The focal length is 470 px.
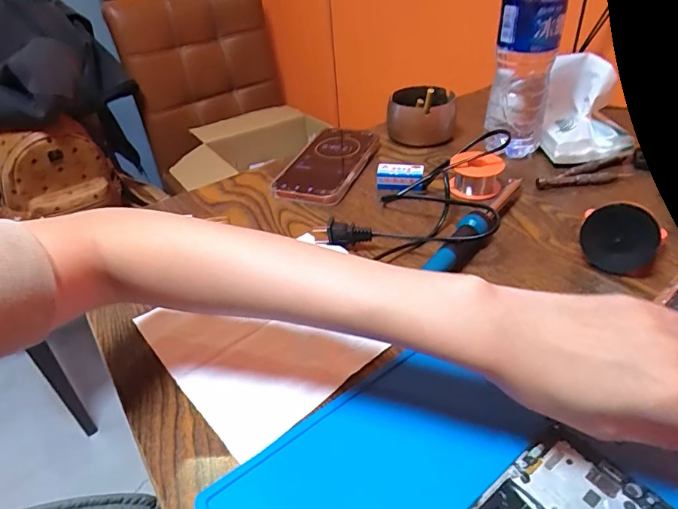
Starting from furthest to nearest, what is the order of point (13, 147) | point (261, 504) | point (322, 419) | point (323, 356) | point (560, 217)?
point (13, 147) > point (560, 217) > point (323, 356) > point (322, 419) > point (261, 504)

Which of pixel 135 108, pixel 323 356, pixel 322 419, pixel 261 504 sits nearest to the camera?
pixel 261 504

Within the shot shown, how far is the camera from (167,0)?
1155mm

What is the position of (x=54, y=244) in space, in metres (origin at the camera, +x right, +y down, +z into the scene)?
(-0.155, -0.005, 0.256)

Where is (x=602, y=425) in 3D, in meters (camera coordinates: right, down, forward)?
(0.124, 0.080, 0.220)

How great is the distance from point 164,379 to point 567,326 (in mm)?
256

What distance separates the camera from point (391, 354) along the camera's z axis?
1.062 ft

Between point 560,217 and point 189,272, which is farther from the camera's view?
point 560,217

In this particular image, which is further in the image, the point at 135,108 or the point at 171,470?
the point at 135,108

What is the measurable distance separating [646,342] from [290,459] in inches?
7.65

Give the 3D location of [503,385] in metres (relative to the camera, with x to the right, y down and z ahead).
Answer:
(0.083, 0.066, 0.236)

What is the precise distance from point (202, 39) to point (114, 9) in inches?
8.23

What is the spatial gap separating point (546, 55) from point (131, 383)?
1.600 ft

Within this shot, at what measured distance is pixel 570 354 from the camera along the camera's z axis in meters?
0.22

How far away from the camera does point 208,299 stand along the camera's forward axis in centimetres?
26.5

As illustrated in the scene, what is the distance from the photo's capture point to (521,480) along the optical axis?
24.4 cm

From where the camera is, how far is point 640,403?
0.20 meters

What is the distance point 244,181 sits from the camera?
21.85 inches

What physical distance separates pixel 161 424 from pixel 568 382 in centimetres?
23.8

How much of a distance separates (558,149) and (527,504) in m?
0.39

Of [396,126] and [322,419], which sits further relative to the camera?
[396,126]

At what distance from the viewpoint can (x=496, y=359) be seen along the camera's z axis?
0.738ft

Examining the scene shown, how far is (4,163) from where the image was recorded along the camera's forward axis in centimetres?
90.0
